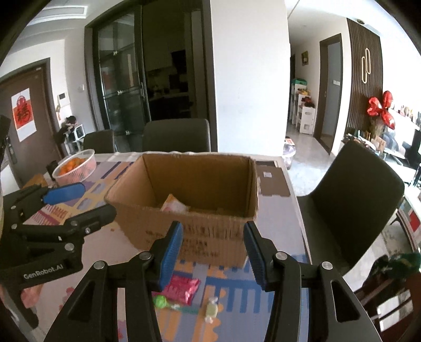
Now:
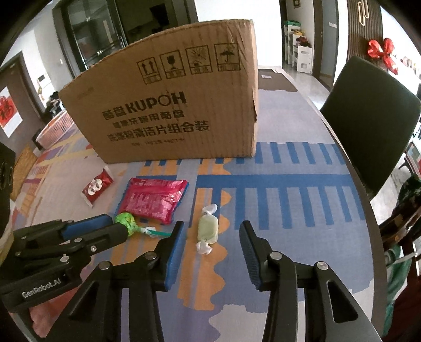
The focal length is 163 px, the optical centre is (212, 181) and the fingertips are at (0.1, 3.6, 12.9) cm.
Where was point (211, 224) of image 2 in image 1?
[214, 308]
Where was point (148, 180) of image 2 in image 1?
[174, 276]
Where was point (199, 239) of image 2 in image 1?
[206, 315]
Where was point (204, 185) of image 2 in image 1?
[210, 283]
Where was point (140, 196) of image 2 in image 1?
[170, 286]
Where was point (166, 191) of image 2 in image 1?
[188, 286]
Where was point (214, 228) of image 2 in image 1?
[215, 310]
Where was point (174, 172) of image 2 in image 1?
[190, 271]
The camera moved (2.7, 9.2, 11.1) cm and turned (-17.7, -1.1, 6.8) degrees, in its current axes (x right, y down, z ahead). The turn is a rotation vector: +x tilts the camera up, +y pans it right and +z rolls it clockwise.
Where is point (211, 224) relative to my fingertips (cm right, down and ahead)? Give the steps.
Same point in image 1: (214, 308)
Lens distortion: too large to triangulate
Depth by eye ≈ 13.8 cm
Right of the camera ≈ -0.1 cm
Down from the camera ≈ 3.8 cm
From the fingertips = (right, down, depth) - fingertips = (-0.1, 3.8, 13.8) - (0.1, 3.6, 12.9) = (-0.2, 0.2, 0.9) cm
If I closed now, would that point be between the fingertips? maybe
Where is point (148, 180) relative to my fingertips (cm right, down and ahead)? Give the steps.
Same point in image 1: (174, 276)
Lens distortion: significant, but it mostly cancels in the depth
Corrected for the turn = (174, 276) rotated by (17.7, 1.1, -6.8) degrees = (189, 220)
Parallax in x = 189 - 148 = 41 px
Pixels from centre = 189 - 212 = -23 px
Depth = (focal length * move right - pixels from centre * move ahead) / parallax = (163 * 2.7 - (-23) * 11.1) / 41 = (440.1 - (-255.3)) / 41 = 695.4 / 41 = 17.0 cm
Right of the camera ≈ -7.2 cm
Down from the camera ≈ -0.1 cm
From the fingertips = (right, down, depth) - fingertips = (-7.2, -0.1, 17.0) - (0.1, 3.6, 12.9) = (-7.3, -3.7, 4.1) cm
If I closed now, would that point be between the fingertips? no
